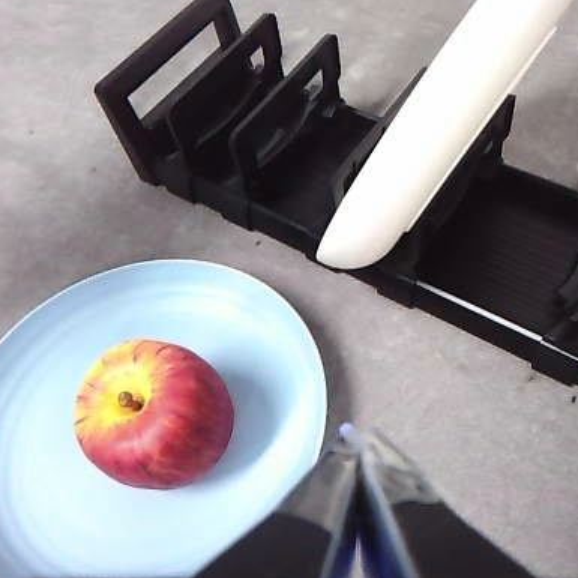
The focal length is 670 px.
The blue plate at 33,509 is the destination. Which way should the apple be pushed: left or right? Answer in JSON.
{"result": "left"}
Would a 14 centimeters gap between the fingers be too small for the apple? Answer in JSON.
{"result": false}
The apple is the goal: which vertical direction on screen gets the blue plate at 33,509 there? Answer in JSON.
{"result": "up"}
